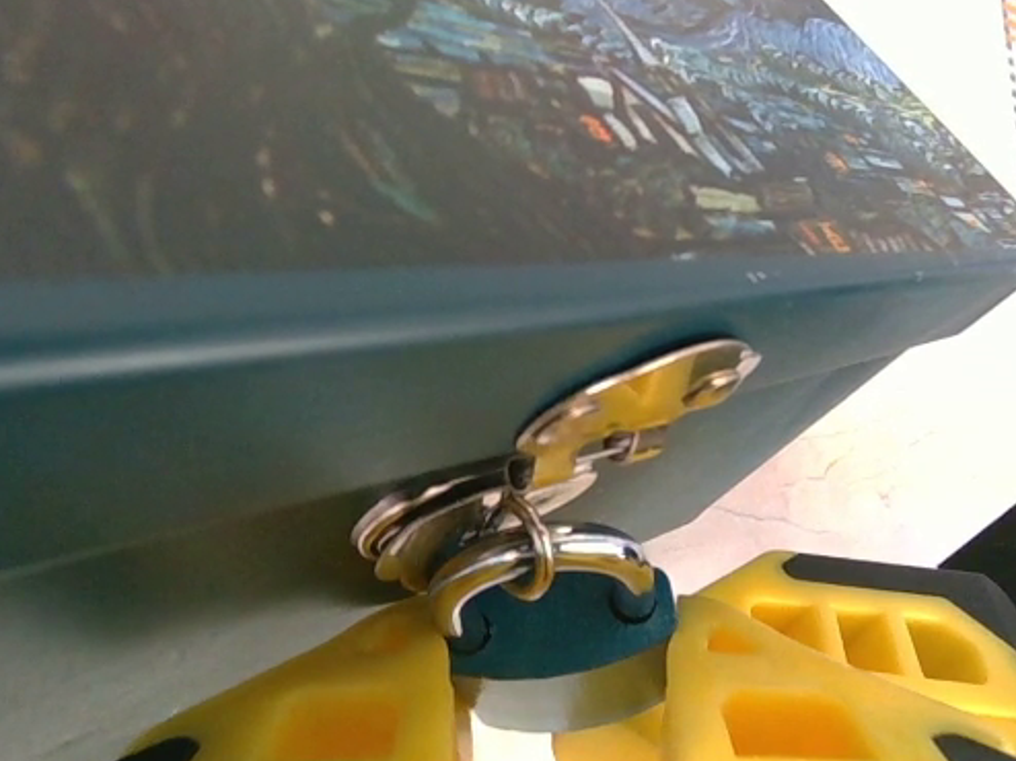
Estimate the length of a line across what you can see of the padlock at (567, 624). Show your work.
True size ~ 2.3 cm
Edge pixels: (451, 653), (673, 598)
Apparent size = sqrt((673 - 451)**2 + (653 - 598)**2) = 229 px
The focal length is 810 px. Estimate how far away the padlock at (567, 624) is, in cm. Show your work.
Depth = focal length * true size / apparent size = 810 * 2.3 / 229 = 8.1 cm
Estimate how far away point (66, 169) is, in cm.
4.2
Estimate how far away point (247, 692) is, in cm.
7.0
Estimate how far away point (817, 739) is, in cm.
7.1
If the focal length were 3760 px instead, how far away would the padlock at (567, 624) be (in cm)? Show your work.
Depth = focal length * true size / apparent size = 3760 * 2.3 / 229 = 37.8 cm
